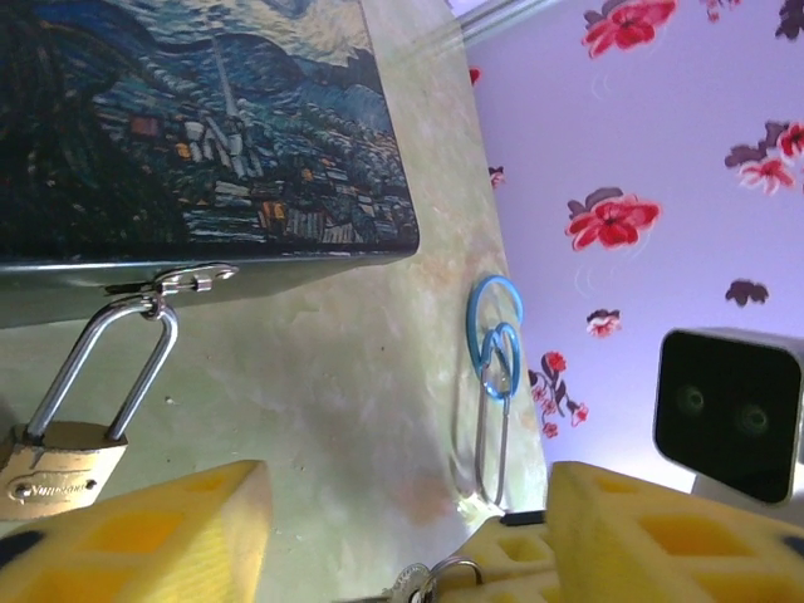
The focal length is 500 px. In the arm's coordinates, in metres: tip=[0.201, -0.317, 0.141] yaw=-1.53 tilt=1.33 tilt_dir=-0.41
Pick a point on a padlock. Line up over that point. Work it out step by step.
Padlock: pixel (57, 465)
Where the gripper would land: (82, 495)
Error right in the image ≈ -0.012 m
Error up in the image ≈ 0.006 m
Image right, in the arm's axes = (cos(yaw), sin(yaw)) = (cos(-1.53), sin(-1.53)) = (0.041, -0.999)
Image up, in the arm's axes = (-sin(yaw), cos(yaw)) = (0.999, 0.041)
Move = error right * image right + error up * image up = -0.012 * (0.041, -0.999) + 0.006 * (0.999, 0.041) = (0.006, 0.012) m
Target = tip + move = (0.201, -0.317) + (0.006, 0.012) = (0.207, -0.305) m
Length of the move = sqrt(0.006^2 + 0.012^2) = 0.013 m
Lined up before the move (within 0.02 m)? 0.013 < 0.02, so yes
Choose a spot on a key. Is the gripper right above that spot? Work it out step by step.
Key: pixel (418, 581)
Where the gripper would land: (82, 495)
Error right in the image ≈ 0.027 m
Error up in the image ≈ -0.020 m
Image right, in the arm's axes = (cos(yaw), sin(yaw)) = (cos(-1.53), sin(-1.53)) = (0.041, -0.999)
Image up, in the arm's axes = (-sin(yaw), cos(yaw)) = (0.999, 0.041)
Move = error right * image right + error up * image up = 0.027 * (0.041, -0.999) + (-0.020) * (0.999, 0.041) = (-0.019, -0.028) m
Target = tip + move = (0.201, -0.317) + (-0.019, -0.028) = (0.182, -0.345) m
Length of the move = sqrt((-0.019)^2 + (-0.028)^2) = 0.034 m
Lined up (within 0.02 m)? 0.034 >= 0.02, so no
